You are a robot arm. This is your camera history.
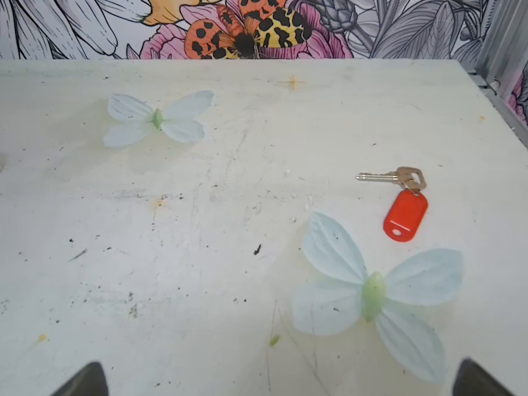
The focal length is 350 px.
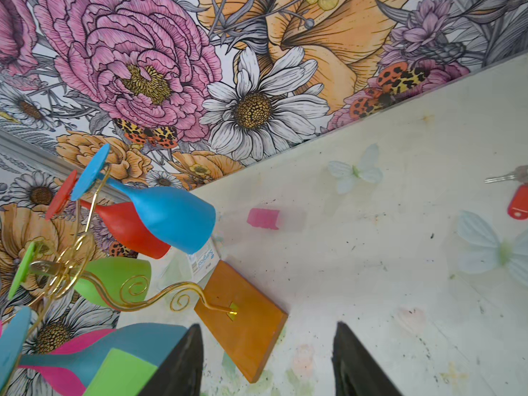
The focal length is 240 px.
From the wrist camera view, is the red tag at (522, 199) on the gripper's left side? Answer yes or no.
No
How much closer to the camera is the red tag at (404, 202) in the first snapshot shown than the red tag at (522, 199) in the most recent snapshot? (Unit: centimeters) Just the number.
5.4
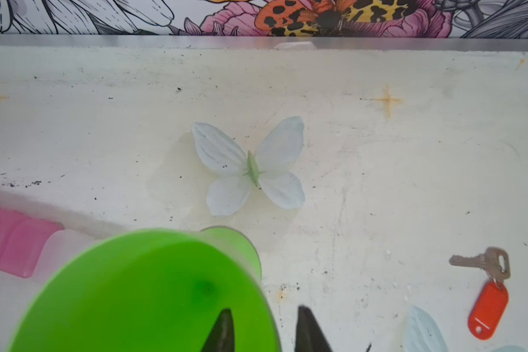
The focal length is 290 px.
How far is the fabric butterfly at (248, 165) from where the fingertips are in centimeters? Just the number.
17.2
